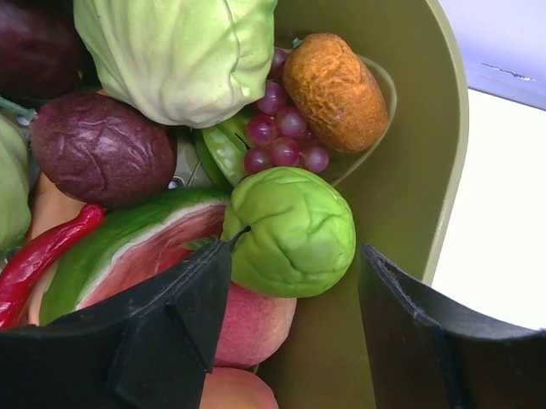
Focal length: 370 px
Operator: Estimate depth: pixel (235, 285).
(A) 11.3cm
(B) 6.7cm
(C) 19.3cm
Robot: C
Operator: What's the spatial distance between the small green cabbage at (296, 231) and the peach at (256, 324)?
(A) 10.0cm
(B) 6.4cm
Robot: B
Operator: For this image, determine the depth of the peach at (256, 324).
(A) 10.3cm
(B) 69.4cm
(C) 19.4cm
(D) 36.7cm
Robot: C
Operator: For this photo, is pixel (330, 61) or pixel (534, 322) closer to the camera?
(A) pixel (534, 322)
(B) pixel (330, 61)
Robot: B
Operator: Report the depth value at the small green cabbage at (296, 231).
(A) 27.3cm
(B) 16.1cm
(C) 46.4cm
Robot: B
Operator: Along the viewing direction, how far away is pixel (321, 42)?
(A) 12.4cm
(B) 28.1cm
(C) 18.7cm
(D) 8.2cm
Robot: C
